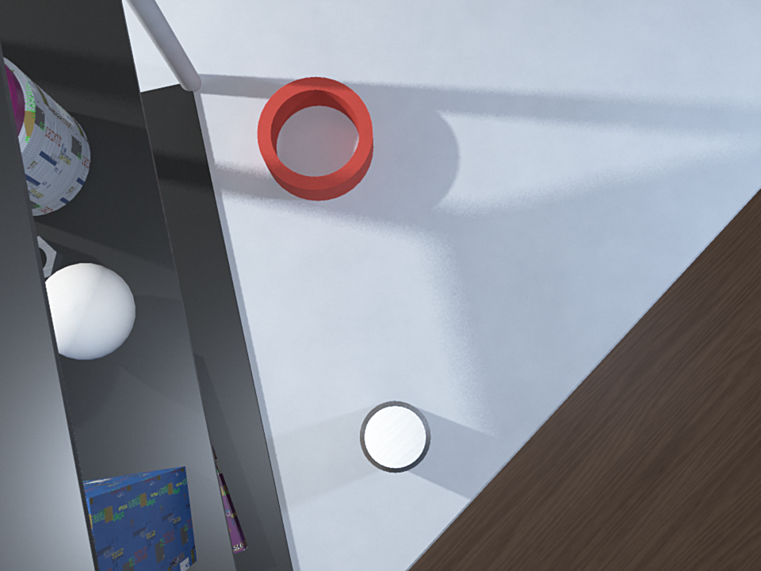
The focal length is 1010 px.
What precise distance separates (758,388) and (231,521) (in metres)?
0.941

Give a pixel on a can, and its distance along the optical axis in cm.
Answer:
(395,436), 74.5 cm

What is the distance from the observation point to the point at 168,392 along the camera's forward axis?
614mm

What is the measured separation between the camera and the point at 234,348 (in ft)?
2.892

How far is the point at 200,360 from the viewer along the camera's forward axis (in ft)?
2.888

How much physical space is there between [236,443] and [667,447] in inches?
32.47

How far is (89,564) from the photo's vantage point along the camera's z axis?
34.5cm

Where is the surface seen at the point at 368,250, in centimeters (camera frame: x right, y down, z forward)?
(-1.1, -3.1, 89.6)

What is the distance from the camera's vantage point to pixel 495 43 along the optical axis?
3.007 feet

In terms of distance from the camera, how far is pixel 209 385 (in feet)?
2.880

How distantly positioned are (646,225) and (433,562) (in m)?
0.745

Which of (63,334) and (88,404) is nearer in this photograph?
(63,334)

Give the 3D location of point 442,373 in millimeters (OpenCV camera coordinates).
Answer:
(55, 77, 883)

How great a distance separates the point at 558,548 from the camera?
1.465 m

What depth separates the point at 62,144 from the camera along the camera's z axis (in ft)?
1.875

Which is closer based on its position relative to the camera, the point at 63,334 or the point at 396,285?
the point at 63,334

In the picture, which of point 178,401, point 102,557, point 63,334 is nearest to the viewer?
point 102,557

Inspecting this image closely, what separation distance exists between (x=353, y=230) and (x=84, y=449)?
1.178ft
